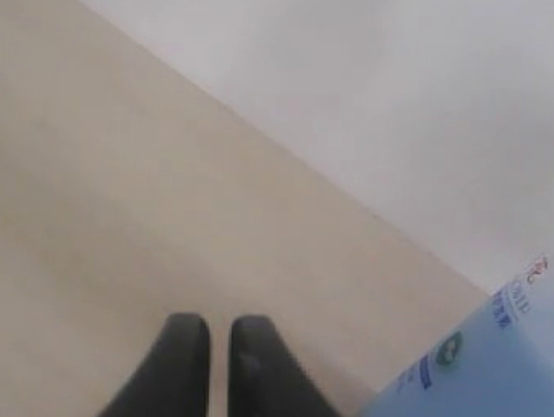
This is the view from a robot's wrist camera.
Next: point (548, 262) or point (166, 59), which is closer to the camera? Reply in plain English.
From the camera's viewpoint, the closer of point (548, 262) and point (166, 59) is point (548, 262).
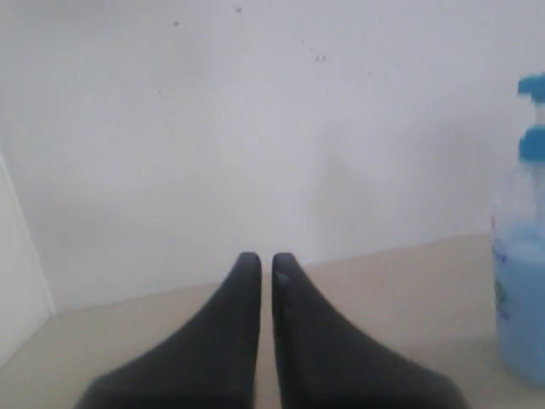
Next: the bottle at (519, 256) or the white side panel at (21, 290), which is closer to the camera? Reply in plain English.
From the camera's viewpoint, the closer of the bottle at (519, 256) and the white side panel at (21, 290) is the bottle.
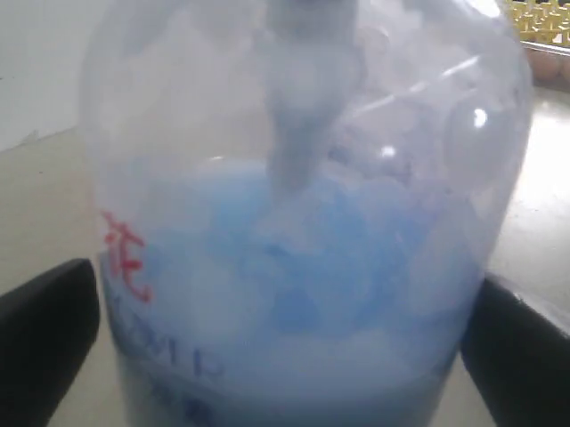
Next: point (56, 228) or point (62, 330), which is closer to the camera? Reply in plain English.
From the camera's viewpoint, the closer of point (56, 228) and point (62, 330) is point (62, 330).
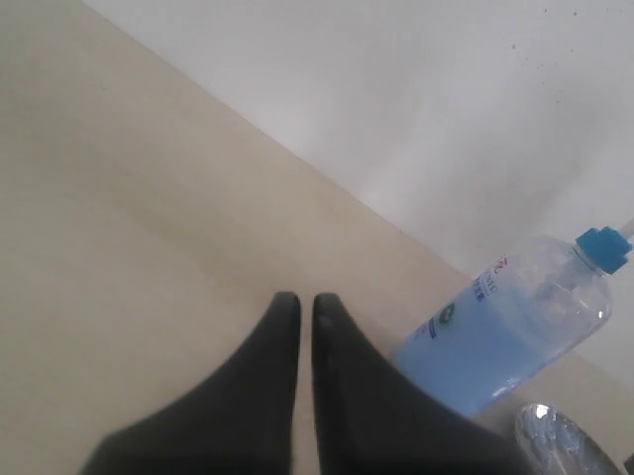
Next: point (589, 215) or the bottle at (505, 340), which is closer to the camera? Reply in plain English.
From the camera's viewpoint, the closer of point (589, 215) and the bottle at (505, 340) is the bottle at (505, 340).
